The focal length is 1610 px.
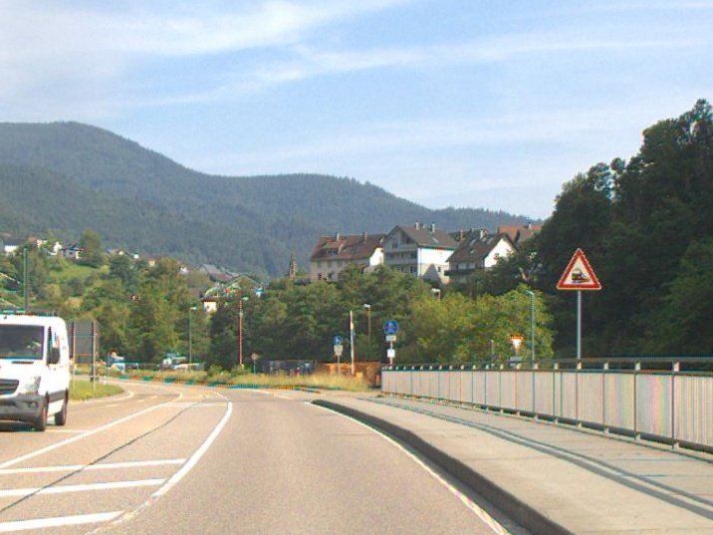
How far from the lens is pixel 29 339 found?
1353 inches

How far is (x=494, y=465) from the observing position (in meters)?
19.5

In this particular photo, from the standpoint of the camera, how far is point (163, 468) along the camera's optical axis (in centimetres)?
2167

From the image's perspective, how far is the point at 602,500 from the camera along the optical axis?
590 inches

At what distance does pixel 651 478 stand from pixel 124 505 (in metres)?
5.55

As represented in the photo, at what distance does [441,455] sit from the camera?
23.1 m

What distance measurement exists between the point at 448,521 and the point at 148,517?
2.83m

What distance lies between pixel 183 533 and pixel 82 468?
8181 mm

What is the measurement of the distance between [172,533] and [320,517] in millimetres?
1906

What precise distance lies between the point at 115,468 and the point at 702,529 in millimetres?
11064

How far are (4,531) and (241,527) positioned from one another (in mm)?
2089

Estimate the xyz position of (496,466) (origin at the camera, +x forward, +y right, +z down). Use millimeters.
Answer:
(19348, 1691, 2293)

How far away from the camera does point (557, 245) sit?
3079cm

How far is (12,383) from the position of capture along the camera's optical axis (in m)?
32.4

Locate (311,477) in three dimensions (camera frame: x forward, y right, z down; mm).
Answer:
(20259, -574, 2533)

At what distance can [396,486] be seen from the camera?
19.0m

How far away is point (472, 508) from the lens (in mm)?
16295

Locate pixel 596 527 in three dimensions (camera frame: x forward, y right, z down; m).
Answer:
(12.64, 1.90, 1.95)
